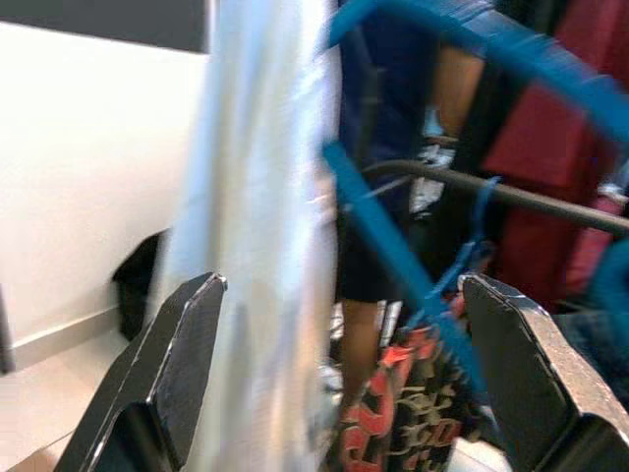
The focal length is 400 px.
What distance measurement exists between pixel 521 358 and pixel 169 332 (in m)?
0.070

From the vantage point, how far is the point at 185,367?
0.079 meters

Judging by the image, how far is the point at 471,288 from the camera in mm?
107

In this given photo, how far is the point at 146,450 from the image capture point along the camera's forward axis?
6.8cm

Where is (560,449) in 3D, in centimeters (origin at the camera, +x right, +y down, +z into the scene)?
(4.2, 3.7, 6.8)

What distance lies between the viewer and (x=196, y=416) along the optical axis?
8.4cm

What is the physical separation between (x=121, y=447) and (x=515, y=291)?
0.276 ft

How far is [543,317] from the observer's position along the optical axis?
0.262 feet

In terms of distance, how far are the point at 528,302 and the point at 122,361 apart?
83 millimetres

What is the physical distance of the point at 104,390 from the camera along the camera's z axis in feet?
0.231

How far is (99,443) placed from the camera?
0.198ft

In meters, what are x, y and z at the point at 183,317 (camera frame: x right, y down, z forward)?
(-0.028, 0.017, 0.082)

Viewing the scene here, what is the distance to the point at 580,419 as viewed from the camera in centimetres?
6.4

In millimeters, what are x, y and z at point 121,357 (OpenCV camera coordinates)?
(-38, 24, 78)

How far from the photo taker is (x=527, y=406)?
7.6 centimetres
